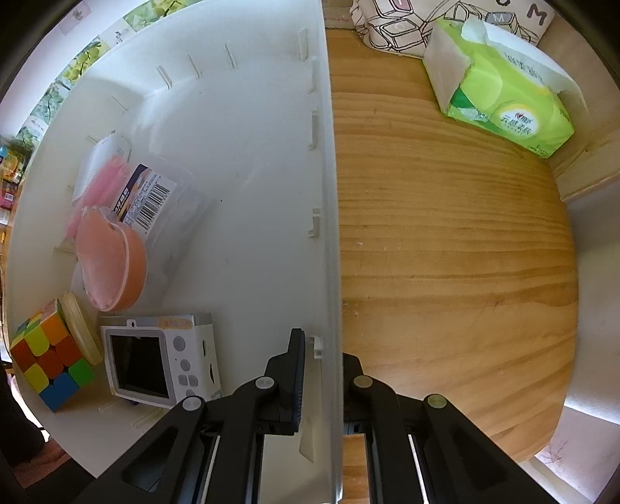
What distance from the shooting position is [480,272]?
0.14 metres

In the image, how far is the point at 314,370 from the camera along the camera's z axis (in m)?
0.12

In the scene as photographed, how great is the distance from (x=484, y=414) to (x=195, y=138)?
316 millimetres

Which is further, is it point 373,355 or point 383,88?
point 383,88

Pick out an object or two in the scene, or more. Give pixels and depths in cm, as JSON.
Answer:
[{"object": "wooden worktop", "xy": [446, 252], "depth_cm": 14.6}]

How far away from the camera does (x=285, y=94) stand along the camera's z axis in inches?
5.93

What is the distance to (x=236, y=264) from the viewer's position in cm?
14.5

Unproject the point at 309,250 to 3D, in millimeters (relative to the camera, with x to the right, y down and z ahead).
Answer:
(-2, -14, 140)

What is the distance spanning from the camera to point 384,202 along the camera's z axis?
151 mm

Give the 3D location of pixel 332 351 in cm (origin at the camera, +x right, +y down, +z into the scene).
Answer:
(0.6, 2.6, 7.9)

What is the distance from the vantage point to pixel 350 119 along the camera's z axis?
15.9cm

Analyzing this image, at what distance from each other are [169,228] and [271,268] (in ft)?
0.24

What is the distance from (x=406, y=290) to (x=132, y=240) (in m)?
0.17

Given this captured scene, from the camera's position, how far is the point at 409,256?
147 millimetres

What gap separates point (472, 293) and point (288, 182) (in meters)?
0.15

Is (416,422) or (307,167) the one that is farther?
(307,167)

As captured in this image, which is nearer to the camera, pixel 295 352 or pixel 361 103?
pixel 295 352

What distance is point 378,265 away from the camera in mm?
147
